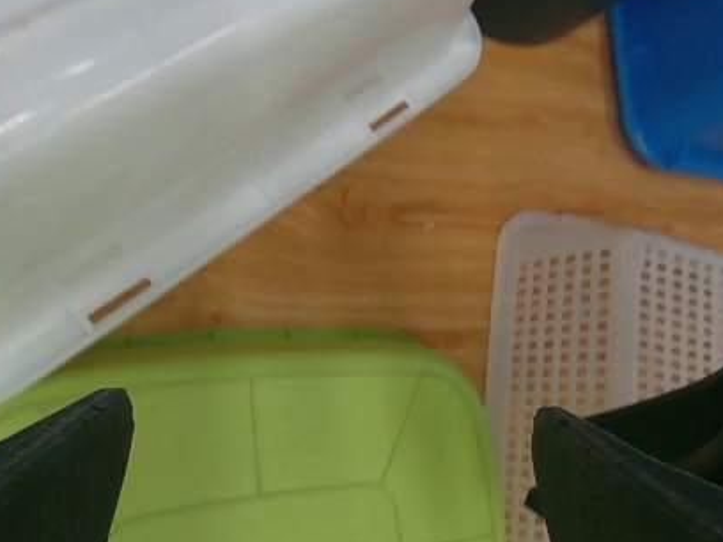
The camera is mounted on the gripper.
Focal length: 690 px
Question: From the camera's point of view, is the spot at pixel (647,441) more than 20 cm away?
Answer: Yes

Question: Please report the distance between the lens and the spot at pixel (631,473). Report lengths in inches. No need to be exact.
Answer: 4 in

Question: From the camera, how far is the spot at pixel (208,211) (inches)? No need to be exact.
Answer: 15 in

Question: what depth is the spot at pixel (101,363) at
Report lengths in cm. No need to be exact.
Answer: 34 cm

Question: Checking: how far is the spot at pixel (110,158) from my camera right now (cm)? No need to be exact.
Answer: 26 cm

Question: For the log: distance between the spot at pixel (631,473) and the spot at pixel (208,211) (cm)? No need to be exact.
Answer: 30 cm

